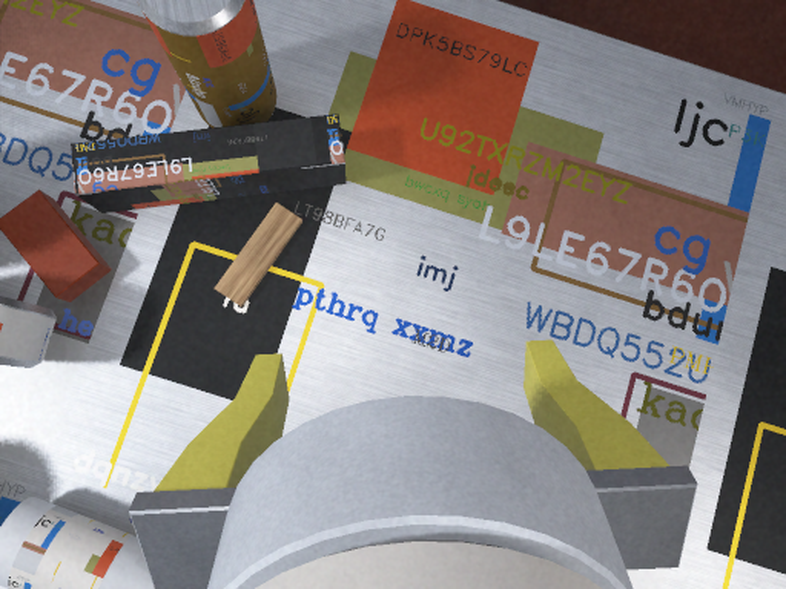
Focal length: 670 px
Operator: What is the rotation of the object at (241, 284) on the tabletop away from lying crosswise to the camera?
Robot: 56 deg
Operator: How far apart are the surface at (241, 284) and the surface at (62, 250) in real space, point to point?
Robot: 107 mm
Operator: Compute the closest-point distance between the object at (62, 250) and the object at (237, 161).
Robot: 17 mm
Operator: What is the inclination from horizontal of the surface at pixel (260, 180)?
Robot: 89 deg
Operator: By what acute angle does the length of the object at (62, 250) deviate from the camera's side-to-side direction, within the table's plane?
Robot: 49 deg
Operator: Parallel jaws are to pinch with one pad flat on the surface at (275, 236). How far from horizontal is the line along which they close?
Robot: 89 deg
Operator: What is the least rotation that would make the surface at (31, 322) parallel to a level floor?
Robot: 73 deg
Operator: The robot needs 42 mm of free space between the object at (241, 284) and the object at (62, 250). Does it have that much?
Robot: yes
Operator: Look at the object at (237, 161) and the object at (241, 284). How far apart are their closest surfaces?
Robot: 8 mm
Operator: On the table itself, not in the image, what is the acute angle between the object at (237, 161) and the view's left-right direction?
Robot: 8 deg
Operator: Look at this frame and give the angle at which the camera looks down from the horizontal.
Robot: 81 deg
